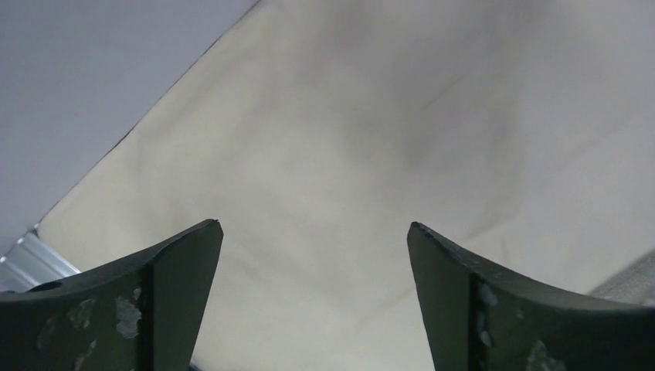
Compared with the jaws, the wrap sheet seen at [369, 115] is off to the right.
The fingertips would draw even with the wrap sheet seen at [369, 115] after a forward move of 6.4 inches.
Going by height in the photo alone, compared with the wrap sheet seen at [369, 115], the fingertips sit lower.
